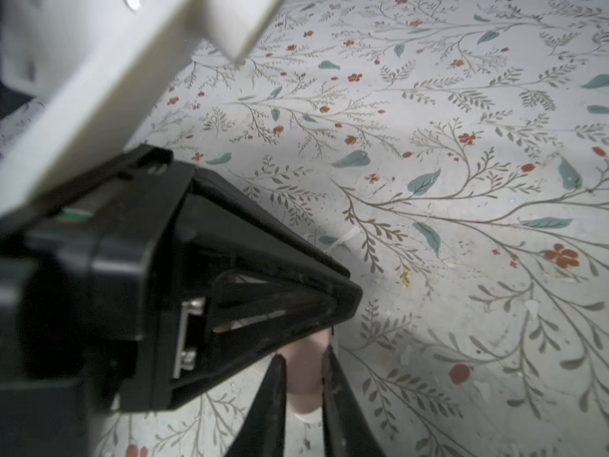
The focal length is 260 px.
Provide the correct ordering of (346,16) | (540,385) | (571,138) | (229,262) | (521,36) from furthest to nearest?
(346,16) > (521,36) > (571,138) > (540,385) > (229,262)

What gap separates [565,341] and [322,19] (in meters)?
0.452

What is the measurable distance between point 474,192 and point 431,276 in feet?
0.241

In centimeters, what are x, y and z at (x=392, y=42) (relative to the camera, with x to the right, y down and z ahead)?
(11.1, -21.9, 31.6)

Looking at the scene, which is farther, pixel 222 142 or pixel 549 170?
pixel 222 142

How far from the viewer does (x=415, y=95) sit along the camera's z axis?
0.256 meters

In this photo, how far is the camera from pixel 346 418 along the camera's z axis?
6.5cm

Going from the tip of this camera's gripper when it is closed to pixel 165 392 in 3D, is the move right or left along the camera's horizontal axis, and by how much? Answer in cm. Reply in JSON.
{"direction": "left", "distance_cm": 4.2}

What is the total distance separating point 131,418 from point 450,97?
339mm

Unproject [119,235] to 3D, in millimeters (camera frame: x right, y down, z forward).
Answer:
(-38, 1, 52)

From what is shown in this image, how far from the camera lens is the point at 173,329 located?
72mm

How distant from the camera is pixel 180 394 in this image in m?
0.087

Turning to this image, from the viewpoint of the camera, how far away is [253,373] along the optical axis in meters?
0.150

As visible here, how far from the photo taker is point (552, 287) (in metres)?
0.145

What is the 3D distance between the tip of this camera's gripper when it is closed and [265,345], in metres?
0.016

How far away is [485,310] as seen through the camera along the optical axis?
14.5cm

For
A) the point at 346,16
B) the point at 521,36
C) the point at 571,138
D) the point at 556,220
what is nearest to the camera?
the point at 556,220

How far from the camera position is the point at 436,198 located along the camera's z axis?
18.9cm

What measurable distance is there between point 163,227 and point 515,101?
0.971 feet

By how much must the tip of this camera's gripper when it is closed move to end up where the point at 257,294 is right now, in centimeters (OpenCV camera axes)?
(-2.1, -1.9, 2.5)

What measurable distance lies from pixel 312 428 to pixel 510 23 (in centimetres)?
42.5

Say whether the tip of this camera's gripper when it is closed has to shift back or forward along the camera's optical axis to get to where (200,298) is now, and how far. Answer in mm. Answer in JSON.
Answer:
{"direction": "back", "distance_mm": 22}

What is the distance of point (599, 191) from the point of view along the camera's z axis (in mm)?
170

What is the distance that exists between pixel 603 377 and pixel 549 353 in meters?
0.020

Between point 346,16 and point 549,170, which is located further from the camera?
point 346,16

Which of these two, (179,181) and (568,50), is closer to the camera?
(179,181)

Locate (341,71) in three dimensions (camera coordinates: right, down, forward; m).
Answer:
(0.044, -0.176, 0.302)
